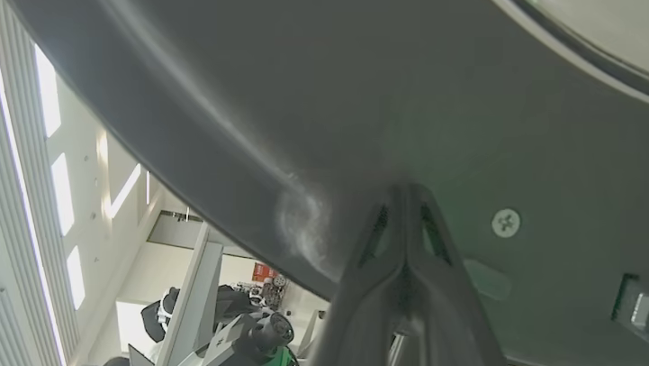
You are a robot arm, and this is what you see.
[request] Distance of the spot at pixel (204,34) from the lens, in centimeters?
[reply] That's 10.8 centimeters.
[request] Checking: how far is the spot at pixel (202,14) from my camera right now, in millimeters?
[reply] I'd estimate 107 millimeters.
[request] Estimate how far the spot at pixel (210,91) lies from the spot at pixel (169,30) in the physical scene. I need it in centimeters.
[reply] It's about 1.7 centimeters.
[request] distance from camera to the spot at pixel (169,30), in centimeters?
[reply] 10.7 centimeters or so.
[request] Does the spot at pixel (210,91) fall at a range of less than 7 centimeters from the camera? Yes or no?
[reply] no
